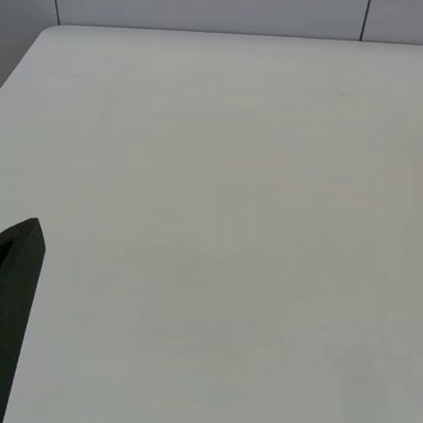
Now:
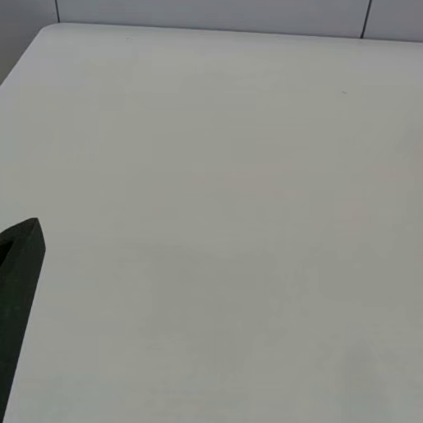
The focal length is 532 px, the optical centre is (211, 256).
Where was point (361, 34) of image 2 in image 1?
[360, 36]
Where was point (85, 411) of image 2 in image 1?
[84, 410]
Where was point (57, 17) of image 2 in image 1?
[57, 20]
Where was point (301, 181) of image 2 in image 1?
[300, 182]
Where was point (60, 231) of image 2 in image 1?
[61, 232]
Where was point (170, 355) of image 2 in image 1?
[169, 354]
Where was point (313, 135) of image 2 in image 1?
[311, 137]
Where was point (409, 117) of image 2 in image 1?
[407, 119]
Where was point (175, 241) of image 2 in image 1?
[174, 241]
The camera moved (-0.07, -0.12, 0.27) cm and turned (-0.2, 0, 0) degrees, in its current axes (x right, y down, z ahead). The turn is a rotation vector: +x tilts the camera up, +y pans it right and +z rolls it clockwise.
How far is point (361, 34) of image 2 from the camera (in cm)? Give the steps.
In image 1: (360, 36)
Lens distortion: small
Corrected for the turn = (360, 36) rotated by (0.2, 0, 0) degrees = (360, 34)
Parallax in x = 360 - 361 = -1 px, too small to triangulate
Estimated depth ~ 70.4 cm
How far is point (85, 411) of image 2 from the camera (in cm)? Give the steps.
In image 1: (84, 410)
Lens distortion: small
Corrected for the turn = (84, 410) rotated by (0.2, 0, 0) degrees = (84, 408)
Parallax in y = 408 - 411 = -3 px, too small to triangulate
Estimated depth ~ 29.6 cm
